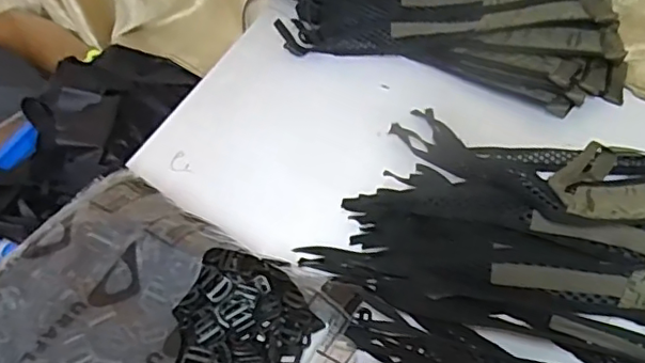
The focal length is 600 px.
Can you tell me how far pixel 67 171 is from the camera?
3.612 ft

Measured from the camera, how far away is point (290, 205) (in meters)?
0.707

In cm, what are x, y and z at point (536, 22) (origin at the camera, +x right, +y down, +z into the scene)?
(28.9, -21.3, 78.4)

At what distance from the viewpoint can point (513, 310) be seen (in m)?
0.546

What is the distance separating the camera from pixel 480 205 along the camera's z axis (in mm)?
594

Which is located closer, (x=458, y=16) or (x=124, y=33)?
(x=458, y=16)

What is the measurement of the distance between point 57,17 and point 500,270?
1.129 meters

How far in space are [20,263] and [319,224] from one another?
294 mm

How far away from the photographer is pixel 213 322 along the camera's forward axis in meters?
0.590

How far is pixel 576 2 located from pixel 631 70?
0.123m

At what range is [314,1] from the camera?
908 mm

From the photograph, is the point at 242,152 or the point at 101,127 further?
the point at 101,127

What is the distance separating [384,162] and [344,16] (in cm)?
26.3

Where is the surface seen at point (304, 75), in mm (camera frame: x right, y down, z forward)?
(-21, -151, 878)

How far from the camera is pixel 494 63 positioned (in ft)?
2.535

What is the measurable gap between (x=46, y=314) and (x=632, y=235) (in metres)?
0.541

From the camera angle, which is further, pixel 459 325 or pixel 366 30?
pixel 366 30

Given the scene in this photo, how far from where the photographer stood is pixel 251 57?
921 mm

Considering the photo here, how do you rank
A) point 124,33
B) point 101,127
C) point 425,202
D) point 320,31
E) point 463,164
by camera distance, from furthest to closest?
1. point 124,33
2. point 101,127
3. point 320,31
4. point 463,164
5. point 425,202

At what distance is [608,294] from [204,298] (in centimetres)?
38.6

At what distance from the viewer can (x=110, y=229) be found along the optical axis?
633 mm

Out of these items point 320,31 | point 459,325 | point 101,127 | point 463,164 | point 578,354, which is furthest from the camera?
point 101,127

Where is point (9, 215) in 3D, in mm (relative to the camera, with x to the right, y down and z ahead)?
(-468, 54, 981)
